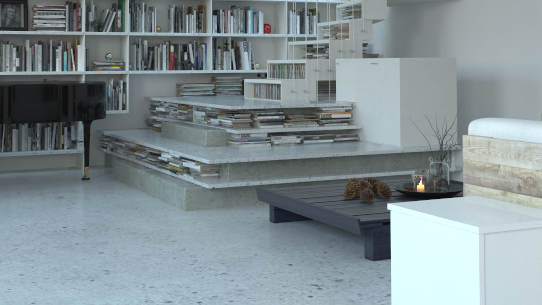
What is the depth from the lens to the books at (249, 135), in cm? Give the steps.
Edges: (228, 136), (266, 136)
Physical size parallel to the image plane ≈ 29.5 cm
Size in pixels = 266 - 228 = 38 px
Focal length ≈ 890 px
Distance = focal length × physical size / size in pixels = 890 × 29.5 / 38 = 690.9 cm
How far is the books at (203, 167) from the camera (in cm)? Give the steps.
Edges: (181, 163), (218, 169)
Physical size parallel to the image plane ≈ 26.1 cm
Size in pixels = √((218 - 181)² + (169 - 163)²) = 37 px
Distance = focal length × physical size / size in pixels = 890 × 26.1 / 37 = 627.8 cm
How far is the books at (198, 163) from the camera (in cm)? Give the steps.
Edges: (183, 162), (218, 164)
Physical size parallel to the image plane ≈ 24.3 cm
Size in pixels = √((218 - 183)² + (164 - 162)²) = 35 px
Distance = focal length × physical size / size in pixels = 890 × 24.3 / 35 = 617.9 cm
